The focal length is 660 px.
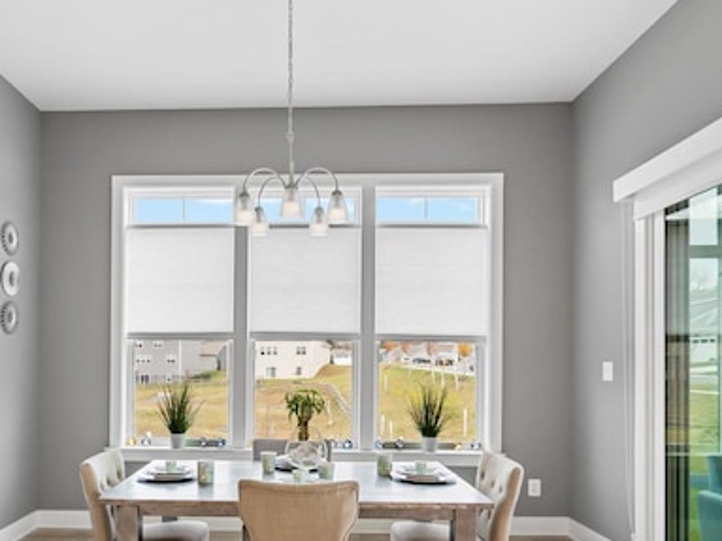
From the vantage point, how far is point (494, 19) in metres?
3.77

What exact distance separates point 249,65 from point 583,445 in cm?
335

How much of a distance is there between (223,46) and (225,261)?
1549 millimetres

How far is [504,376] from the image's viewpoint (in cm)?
483

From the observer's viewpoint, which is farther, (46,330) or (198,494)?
(46,330)

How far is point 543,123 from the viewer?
501 centimetres

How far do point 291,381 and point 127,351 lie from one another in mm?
1243

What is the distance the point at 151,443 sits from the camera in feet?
15.4

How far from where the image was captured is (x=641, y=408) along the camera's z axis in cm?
393

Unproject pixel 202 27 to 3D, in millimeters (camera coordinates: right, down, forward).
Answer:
(-883, -1338, 3688)

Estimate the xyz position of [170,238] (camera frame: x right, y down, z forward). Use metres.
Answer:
(-1.42, -0.24, 4.83)

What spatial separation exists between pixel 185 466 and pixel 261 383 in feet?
5.32

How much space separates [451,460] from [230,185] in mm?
2539

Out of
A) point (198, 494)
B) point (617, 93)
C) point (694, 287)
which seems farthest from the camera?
point (617, 93)

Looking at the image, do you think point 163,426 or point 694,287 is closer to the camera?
point 694,287

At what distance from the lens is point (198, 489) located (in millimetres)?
2776

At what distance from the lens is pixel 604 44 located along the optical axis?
4143mm

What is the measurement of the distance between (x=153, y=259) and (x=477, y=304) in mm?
2403

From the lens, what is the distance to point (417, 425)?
4730 mm

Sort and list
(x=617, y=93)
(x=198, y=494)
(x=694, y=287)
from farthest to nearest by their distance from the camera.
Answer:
(x=617, y=93) → (x=694, y=287) → (x=198, y=494)

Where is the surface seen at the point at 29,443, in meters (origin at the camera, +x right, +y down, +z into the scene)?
(-2.36, 1.23, 4.41)

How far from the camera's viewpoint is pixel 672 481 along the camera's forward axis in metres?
3.70
